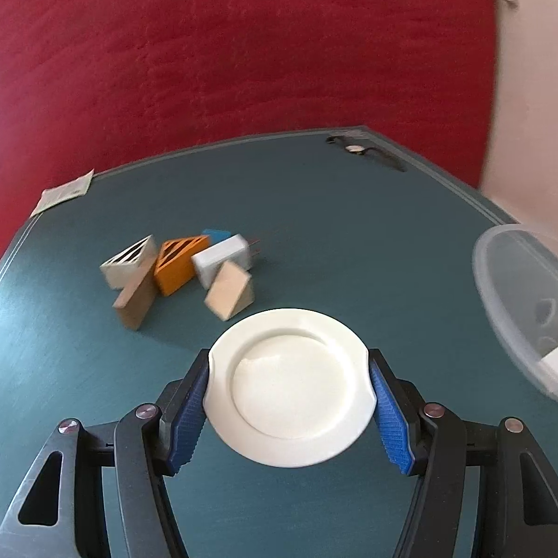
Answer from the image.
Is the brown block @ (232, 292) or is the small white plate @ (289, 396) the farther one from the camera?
brown block
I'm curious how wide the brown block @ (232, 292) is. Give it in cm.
3.5
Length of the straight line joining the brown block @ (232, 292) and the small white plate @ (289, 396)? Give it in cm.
12.7
